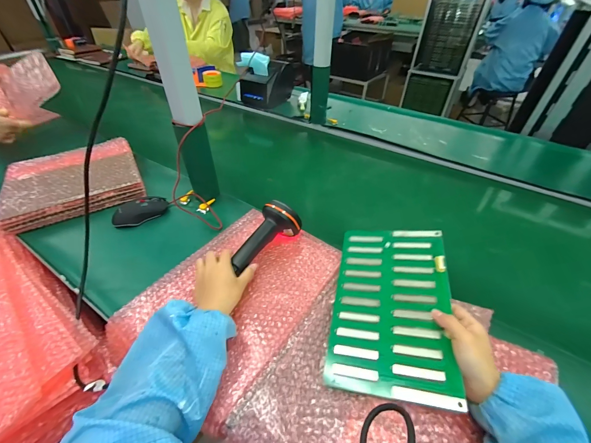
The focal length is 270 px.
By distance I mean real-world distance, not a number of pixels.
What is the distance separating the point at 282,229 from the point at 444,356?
1.071ft

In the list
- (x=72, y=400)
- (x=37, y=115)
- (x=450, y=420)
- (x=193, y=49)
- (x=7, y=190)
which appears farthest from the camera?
(x=193, y=49)

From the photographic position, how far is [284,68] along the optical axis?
44.43 inches

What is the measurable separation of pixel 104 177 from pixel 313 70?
701mm

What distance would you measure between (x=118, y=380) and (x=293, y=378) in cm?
23.2

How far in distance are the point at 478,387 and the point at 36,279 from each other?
0.726 metres

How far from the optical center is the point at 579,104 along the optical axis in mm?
917

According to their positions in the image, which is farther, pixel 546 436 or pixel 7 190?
pixel 7 190

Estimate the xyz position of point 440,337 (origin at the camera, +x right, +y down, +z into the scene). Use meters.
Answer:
(0.195, 0.156, 0.367)

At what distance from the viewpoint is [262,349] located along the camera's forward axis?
0.399 metres

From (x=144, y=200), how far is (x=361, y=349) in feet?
1.770

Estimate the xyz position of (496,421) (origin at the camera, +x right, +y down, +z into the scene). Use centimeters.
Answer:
(21.7, 21.7, 29.5)

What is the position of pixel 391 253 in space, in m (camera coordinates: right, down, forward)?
(0.169, 0.056, 0.481)

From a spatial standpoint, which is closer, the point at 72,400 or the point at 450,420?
the point at 450,420

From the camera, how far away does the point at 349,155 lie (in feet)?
2.939

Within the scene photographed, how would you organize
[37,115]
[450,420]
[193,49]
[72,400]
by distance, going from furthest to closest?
[193,49]
[37,115]
[72,400]
[450,420]

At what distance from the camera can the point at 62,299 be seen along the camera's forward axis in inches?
20.51

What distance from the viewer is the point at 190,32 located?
6.202 feet

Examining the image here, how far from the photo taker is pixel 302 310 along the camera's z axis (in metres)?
0.445

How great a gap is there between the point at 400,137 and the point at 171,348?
896mm

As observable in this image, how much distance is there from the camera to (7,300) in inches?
17.48

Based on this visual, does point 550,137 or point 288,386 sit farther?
point 550,137

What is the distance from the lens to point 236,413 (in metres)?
0.345
